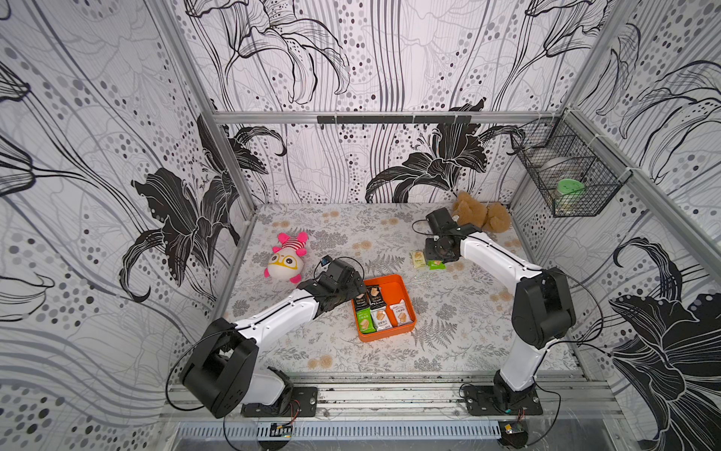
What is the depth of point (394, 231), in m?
1.15
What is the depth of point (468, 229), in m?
0.67
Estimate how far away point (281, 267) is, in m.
0.95
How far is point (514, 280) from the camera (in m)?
0.52
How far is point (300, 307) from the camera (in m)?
0.57
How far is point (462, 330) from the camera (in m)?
0.88
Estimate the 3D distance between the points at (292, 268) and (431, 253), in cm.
47.5
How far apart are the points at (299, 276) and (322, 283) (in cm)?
32.1
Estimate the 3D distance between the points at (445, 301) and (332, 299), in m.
0.47
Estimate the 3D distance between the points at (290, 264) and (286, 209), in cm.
35.8
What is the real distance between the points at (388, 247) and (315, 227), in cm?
32.3
